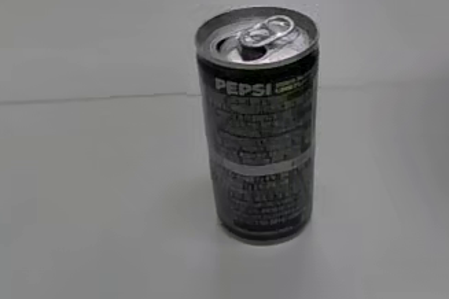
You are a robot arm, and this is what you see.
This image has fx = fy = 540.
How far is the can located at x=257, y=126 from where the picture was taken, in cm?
23.1 cm
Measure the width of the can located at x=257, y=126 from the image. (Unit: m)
0.050 m
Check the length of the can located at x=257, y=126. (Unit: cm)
11.3 cm
